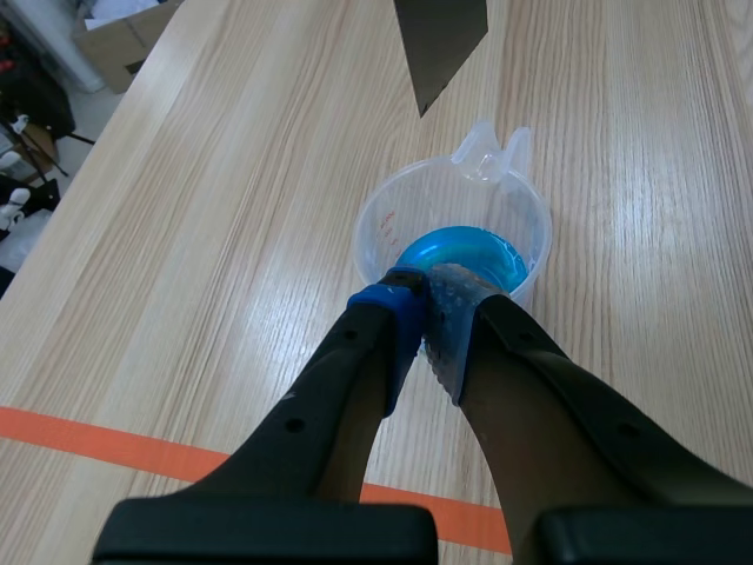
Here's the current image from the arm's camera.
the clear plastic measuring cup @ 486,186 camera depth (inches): 9.3
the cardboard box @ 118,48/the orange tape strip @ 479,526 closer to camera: orange tape strip
